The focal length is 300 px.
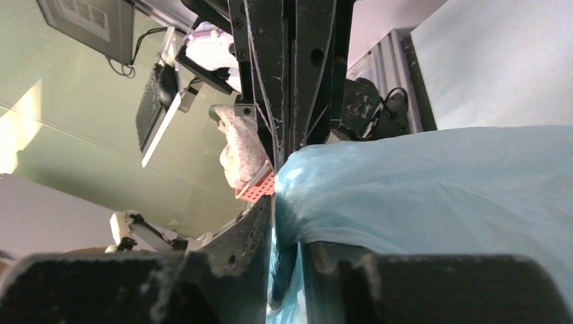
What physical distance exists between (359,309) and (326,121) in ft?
0.535

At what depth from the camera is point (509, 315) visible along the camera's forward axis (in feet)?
0.100

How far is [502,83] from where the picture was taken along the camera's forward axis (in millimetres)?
388

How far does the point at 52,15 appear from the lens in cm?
67.2

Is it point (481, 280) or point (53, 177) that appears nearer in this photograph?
point (481, 280)

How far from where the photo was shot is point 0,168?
1532 millimetres

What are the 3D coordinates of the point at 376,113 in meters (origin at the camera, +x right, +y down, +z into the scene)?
(0.134, -0.073, 0.442)

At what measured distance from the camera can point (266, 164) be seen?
729mm

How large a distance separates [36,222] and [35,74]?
0.815m

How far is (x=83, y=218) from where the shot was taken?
1.660 metres

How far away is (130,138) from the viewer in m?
1.413

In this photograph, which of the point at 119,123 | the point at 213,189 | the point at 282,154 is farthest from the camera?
the point at 213,189

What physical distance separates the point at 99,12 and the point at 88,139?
0.997 metres

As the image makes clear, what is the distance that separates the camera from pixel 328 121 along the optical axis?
195mm

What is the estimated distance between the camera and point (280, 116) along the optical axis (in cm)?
15.9

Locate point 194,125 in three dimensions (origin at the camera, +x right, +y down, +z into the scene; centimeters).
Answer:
(-42.5, -17.0, 137.0)

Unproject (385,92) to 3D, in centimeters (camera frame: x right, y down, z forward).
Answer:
(19.7, -14.0, 59.1)

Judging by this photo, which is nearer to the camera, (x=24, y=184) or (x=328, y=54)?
(x=328, y=54)

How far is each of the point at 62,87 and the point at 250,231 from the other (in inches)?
58.51

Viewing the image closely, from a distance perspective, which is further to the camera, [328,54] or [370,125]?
[370,125]

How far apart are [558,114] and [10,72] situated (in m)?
1.650

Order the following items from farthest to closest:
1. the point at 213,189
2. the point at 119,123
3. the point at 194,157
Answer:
the point at 213,189 → the point at 194,157 → the point at 119,123

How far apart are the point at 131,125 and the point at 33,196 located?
2.528 feet
